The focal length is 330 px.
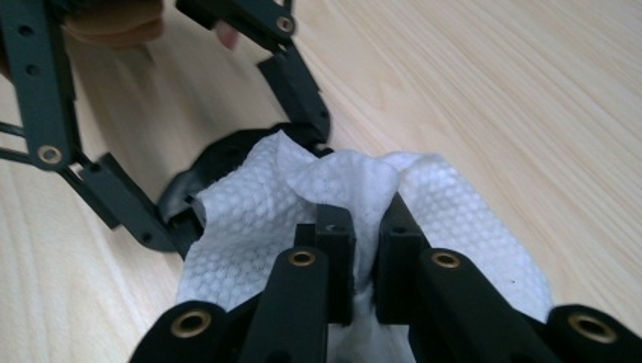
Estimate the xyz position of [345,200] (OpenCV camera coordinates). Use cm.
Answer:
(0.7, 0.5, 8.8)

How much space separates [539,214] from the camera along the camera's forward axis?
167 millimetres

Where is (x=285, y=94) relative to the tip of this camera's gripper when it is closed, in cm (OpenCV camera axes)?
(-2.3, -4.4, 2.1)

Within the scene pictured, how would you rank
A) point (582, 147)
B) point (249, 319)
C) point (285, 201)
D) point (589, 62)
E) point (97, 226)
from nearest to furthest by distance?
point (249, 319) < point (285, 201) < point (97, 226) < point (582, 147) < point (589, 62)

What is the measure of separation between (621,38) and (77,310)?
380mm

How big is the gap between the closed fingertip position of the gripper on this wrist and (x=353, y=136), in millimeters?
73

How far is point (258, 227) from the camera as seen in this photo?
9.1 cm

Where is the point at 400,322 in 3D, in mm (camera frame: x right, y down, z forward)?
(19, 33, 77)

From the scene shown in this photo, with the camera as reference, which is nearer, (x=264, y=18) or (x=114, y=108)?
(x=264, y=18)

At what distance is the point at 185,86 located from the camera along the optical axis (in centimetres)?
18.1

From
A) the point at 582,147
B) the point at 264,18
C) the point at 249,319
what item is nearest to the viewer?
the point at 249,319

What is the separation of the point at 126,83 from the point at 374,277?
17.1cm

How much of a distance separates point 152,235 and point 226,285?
0.039 metres

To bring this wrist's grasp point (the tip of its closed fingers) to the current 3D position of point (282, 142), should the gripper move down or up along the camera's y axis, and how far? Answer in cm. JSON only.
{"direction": "up", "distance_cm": 2.0}

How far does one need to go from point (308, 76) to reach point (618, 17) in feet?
0.958

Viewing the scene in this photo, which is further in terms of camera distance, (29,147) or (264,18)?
(264,18)

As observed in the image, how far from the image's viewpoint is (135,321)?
12.5 centimetres

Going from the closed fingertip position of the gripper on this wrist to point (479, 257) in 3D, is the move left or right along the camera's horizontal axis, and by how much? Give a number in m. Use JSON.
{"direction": "right", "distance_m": 0.034}

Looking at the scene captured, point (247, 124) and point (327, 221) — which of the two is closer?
point (327, 221)

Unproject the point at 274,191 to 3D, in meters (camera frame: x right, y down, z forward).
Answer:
(-0.012, 0.002, 0.091)

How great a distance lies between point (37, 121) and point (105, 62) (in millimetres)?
110

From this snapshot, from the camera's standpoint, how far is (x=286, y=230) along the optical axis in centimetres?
9.4

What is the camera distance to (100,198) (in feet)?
0.335

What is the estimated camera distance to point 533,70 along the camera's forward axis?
22.1 centimetres

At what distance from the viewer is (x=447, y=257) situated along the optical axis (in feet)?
0.229

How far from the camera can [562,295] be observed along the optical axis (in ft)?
0.484

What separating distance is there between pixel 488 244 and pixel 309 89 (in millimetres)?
84
